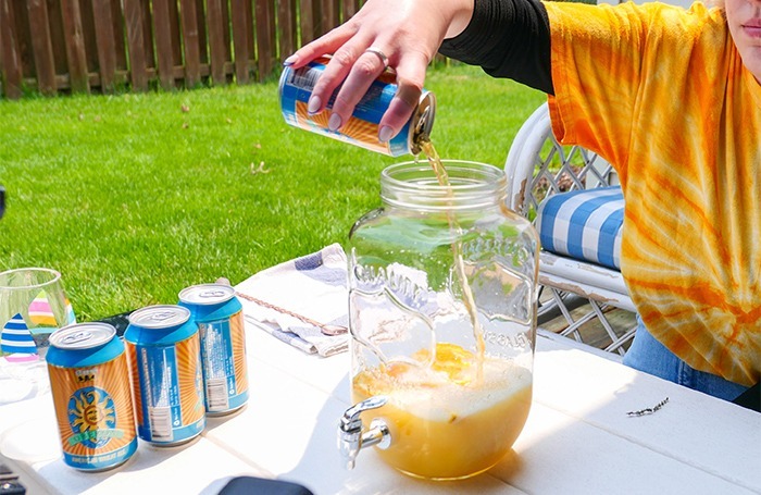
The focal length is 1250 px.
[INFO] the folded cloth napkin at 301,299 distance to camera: 1.36 m
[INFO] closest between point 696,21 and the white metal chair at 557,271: Point 696,21
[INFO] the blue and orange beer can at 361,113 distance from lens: 1.02 m
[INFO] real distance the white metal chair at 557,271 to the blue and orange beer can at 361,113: 0.85 m
